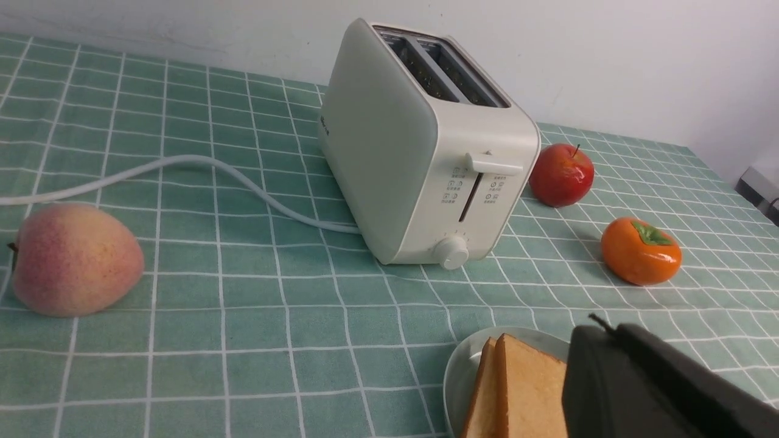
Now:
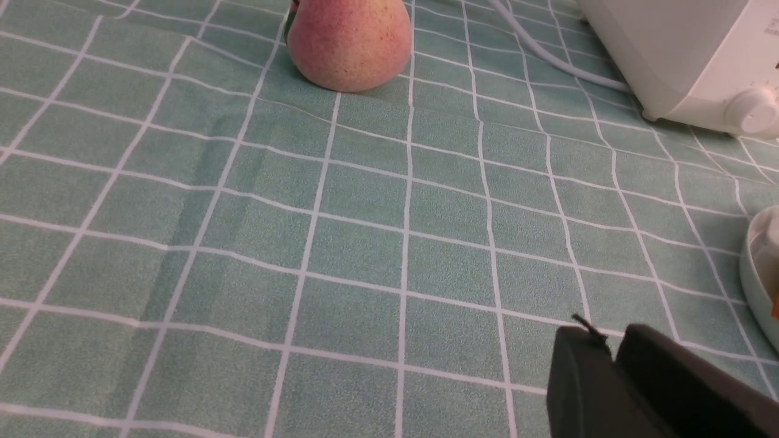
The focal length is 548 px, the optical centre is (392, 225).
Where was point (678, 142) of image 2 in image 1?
[406, 277]
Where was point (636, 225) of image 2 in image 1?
[361, 382]
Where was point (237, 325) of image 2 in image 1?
out of view
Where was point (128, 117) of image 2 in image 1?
out of view
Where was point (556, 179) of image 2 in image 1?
[295, 351]
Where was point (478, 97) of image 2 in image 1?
[224, 278]
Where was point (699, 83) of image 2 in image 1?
[405, 240]
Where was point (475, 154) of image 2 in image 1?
[217, 347]
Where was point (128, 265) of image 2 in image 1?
out of view
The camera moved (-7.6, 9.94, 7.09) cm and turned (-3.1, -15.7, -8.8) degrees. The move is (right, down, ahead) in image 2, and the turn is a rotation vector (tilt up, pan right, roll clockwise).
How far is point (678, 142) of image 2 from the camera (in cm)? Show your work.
Match in image 1: (406, 277)
Lens distortion: small
Corrected for the turn = (406, 277) rotated by (3.1, 15.7, 8.8) degrees = (554, 262)
Parallax in x = 554 - 678 = -124 px
Pixels from centre = 554 - 392 = 162 px
Depth = (focal length * move right - pixels from centre * move ahead) / parallax = (548 * (-7.6) - 162 * 7.09) / (-124) = (-4164.8 - 1148.58) / (-124) = -5313.38 / (-124) = 42.8 cm
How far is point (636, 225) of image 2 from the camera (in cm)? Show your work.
Match in image 1: (361, 382)
Lens distortion: small
Corrected for the turn = (361, 382) rotated by (3.1, 15.7, 8.8) degrees = (490, 358)
Parallax in x = 490 - 636 = -146 px
Pixels from centre = 490 - 392 = 98 px
Depth = (focal length * move right - pixels from centre * move ahead) / parallax = (548 * (-7.6) - 98 * 7.09) / (-146) = (-4164.8 - 694.82) / (-146) = -4859.62 / (-146) = 33.3 cm
